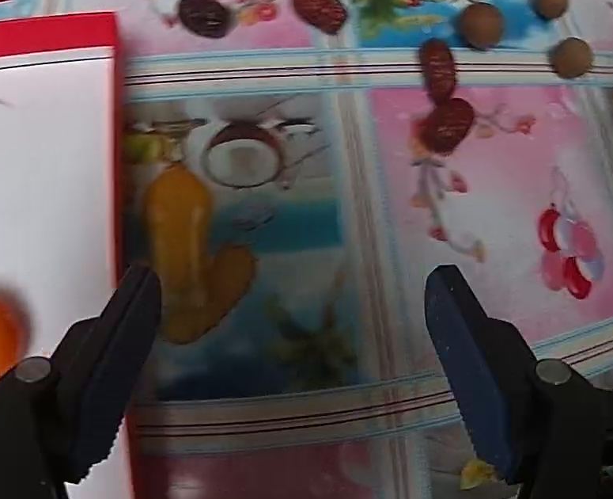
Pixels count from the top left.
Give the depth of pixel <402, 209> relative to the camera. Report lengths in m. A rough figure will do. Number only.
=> 0.20
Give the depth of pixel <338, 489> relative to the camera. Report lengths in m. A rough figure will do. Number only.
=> 0.17
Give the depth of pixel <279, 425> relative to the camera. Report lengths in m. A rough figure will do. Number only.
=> 0.18
